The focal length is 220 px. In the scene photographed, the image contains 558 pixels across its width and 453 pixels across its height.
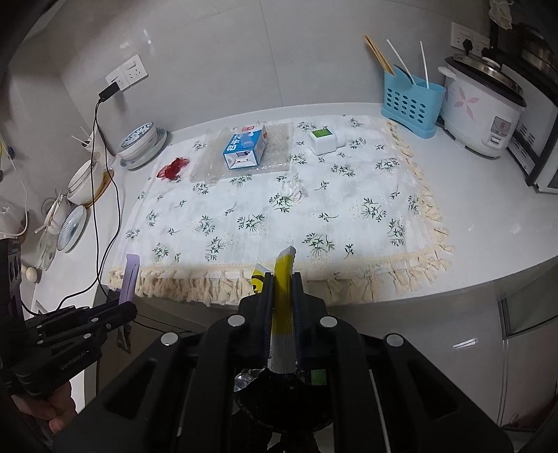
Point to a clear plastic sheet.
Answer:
[279, 146]

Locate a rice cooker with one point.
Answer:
(481, 115)

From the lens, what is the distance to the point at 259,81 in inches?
19.56

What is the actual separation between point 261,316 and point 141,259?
372 mm

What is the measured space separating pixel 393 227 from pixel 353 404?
0.941 feet

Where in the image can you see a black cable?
(93,195)

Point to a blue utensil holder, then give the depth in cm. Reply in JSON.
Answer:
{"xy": [412, 105], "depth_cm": 38.1}

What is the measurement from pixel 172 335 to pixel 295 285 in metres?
0.065

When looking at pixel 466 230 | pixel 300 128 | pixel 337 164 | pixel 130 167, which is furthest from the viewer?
pixel 130 167

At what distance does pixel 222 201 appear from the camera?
0.386 m

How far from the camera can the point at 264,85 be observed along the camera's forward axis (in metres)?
0.510

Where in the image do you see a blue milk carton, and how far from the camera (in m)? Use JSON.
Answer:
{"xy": [245, 146], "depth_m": 0.378}

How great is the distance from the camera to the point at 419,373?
0.048 meters

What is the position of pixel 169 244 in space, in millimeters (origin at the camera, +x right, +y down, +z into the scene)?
(-209, 30, 353)

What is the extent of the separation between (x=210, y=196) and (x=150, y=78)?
48.0 cm

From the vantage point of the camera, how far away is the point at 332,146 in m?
0.402

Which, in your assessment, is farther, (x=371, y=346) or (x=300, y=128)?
(x=300, y=128)

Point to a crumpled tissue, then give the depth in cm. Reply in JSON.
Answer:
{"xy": [294, 187], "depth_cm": 37.2}

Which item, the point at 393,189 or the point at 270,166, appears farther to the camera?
the point at 270,166

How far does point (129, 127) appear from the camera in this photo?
0.583 m

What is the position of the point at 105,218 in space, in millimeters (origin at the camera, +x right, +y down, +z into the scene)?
(-509, -25, 454)

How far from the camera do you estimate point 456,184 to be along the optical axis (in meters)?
0.325

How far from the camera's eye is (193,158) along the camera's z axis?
19.33 inches
